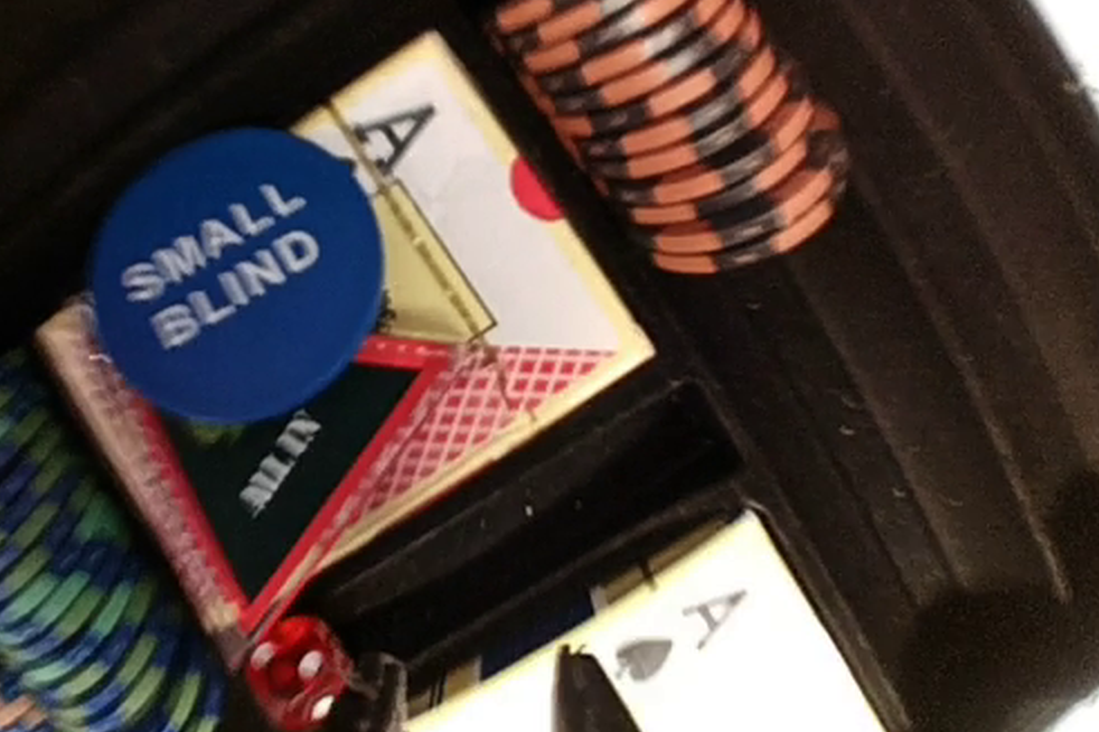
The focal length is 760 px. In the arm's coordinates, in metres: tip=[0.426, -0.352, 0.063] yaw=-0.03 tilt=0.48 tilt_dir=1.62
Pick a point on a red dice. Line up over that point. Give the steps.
Red dice: pixel (296, 668)
Where the gripper would land: (490, 581)
Gap right in the image ≈ -0.034 m
Gap up in the image ≈ -0.013 m
Image right, in the arm's axes = (cos(yaw), sin(yaw)) = (cos(-0.03), sin(-0.03)) = (1.000, -0.030)
Image up, in the arm's axes = (-sin(yaw), cos(yaw)) = (0.030, 1.000)
Move = gap right * image right + gap up * image up = -0.034 * (1.000, -0.030) + (-0.013) * (0.030, 1.000) = (-0.034, -0.012) m
New position = tip + move = (0.426, -0.352) + (-0.034, -0.012) = (0.392, -0.364) m
Distance to move = sqrt((-0.034)^2 + (-0.012)^2) = 0.036 m
Lined up to begin with (within 0.02 m)? 0.036 >= 0.02, so no
